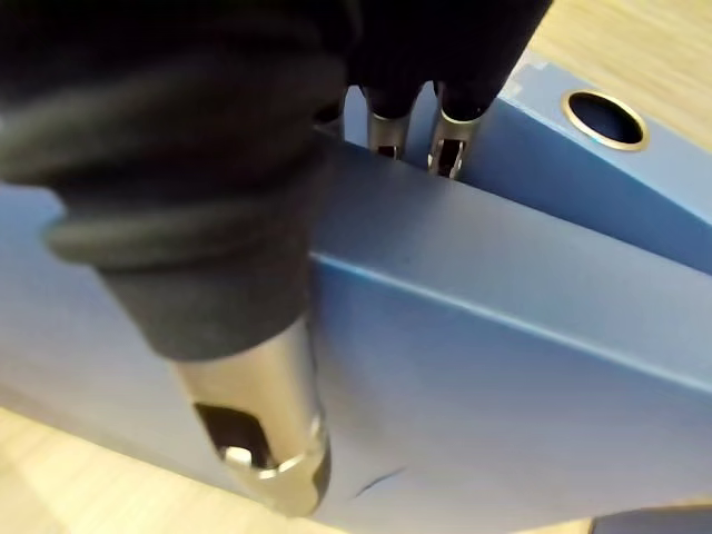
**Question:** For this image, determine the depth of the folder at (501, 335).
a) 241mm
b) 140mm
c) 81mm
d) 414mm
**Answer:** c

**Question:** Tell me the distance between the camera and the spot at (483, 187).
a) 273mm
b) 129mm
c) 61mm
d) 575mm
**Answer:** b

**Question:** How far apart are the spot at (514, 352) and the folder at (501, 335) in real space, point to point, in mm?
**Answer:** 7mm

**Question:** Which is further into the scene, the spot at (362, 137) or the spot at (371, 318)?
a) the spot at (362, 137)
b) the spot at (371, 318)
**Answer:** a

